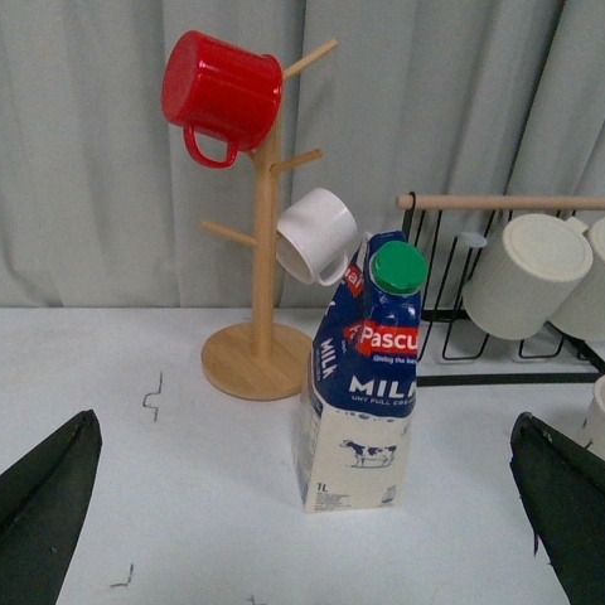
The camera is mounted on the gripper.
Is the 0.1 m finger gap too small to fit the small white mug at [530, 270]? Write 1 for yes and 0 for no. 0
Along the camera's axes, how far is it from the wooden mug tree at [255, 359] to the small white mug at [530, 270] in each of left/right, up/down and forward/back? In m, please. right by 0.227, then up by 0.084, then back by 0.107
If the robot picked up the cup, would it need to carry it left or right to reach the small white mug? right
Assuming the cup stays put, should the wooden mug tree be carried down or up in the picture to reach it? up
